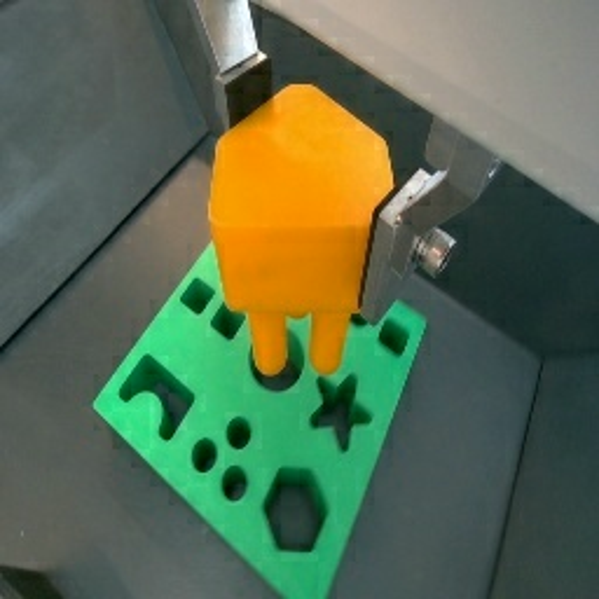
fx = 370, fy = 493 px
From where this photo was taken, how far away is point (298, 354) in m?
The photo places point (298, 354) at a depth of 0.368 m.
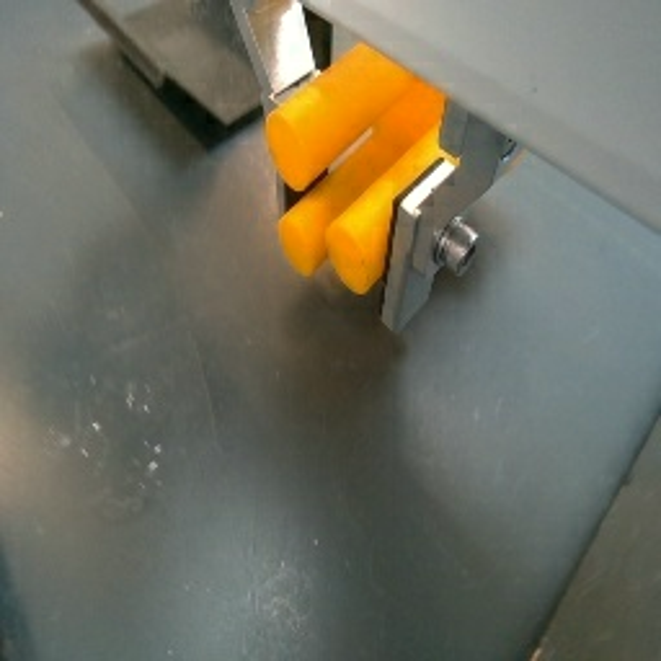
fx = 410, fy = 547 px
From where this photo was taken, how far away is point (494, 42) in m?
The photo places point (494, 42) at a depth of 0.062 m.
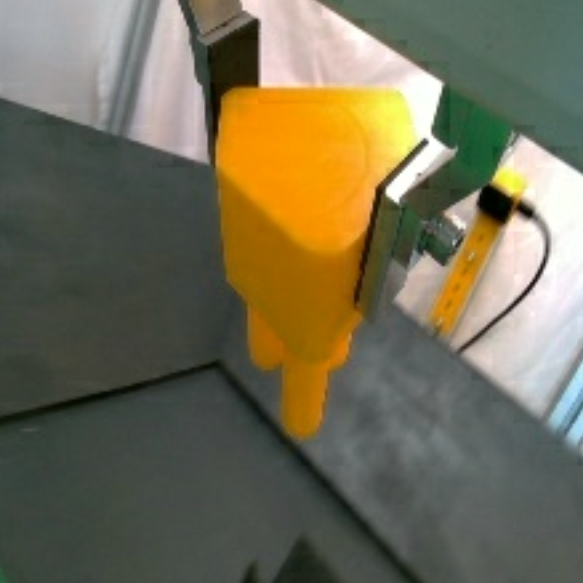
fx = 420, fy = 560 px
From where this photo was taken, how far away is point (342, 374) in m?
The photo places point (342, 374) at a depth of 0.523 m.
